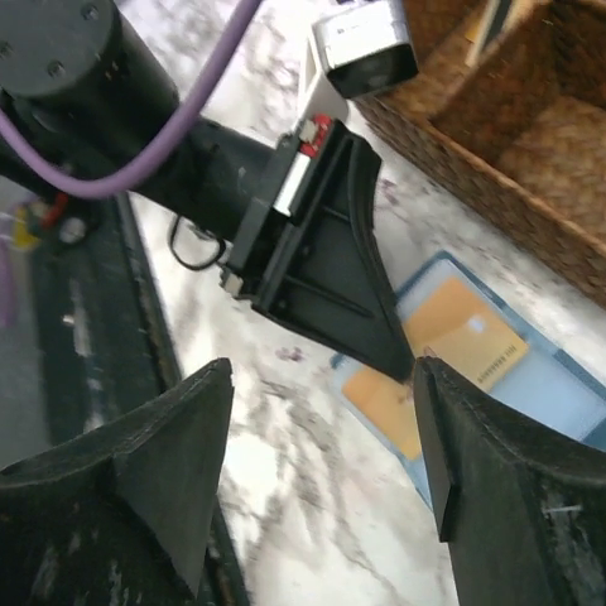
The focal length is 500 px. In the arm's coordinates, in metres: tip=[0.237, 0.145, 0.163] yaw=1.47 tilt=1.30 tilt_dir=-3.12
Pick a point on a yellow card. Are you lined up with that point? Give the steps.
Yellow card: at (455, 322)
Spot straight below the gripper: (453, 437)
Error right in the picture ≈ 0.017 m
Error up in the picture ≈ 0.050 m
Picture right, in the arm's axes = (cos(yaw), sin(yaw)) = (cos(1.47), sin(1.47)) = (0.101, 0.995)
Picture up, in the arm's axes = (-sin(yaw), cos(yaw)) = (-0.995, 0.101)
Move = error right × picture right + error up × picture up = 0.017 × (0.101, 0.995) + 0.050 × (-0.995, 0.101) = (-0.048, 0.022) m
Goal = tip + move = (0.237, 0.145) + (-0.048, 0.022) = (0.189, 0.167) m
Distance to move = √((-0.048)² + 0.022²) = 0.053 m
Lined up (within 0.02 m)? 0.053 ≥ 0.02, so no
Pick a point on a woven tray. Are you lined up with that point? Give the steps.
Woven tray: at (591, 133)
Spot straight below the gripper: (453, 437)
Error right in the picture ≈ 0.104 m
Error up in the picture ≈ 0.168 m
Picture right, in the arm's axes = (cos(yaw), sin(yaw)) = (cos(1.47), sin(1.47)) = (0.101, 0.995)
Picture up, in the arm's axes = (-sin(yaw), cos(yaw)) = (-0.995, 0.101)
Move = error right × picture right + error up × picture up = 0.104 × (0.101, 0.995) + 0.168 × (-0.995, 0.101) = (-0.157, 0.120) m
Goal = tip + move = (0.237, 0.145) + (-0.157, 0.120) = (0.080, 0.265) m
Distance to move = √((-0.157)² + 0.120²) = 0.198 m
Lined up (within 0.02 m)? 0.198 ≥ 0.02, so no
